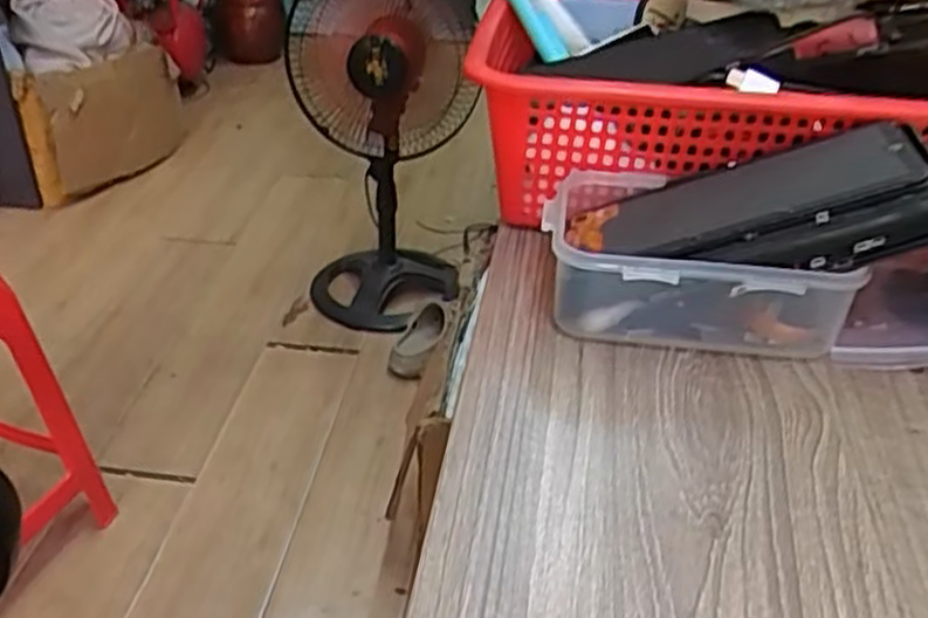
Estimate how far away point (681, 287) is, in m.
0.404
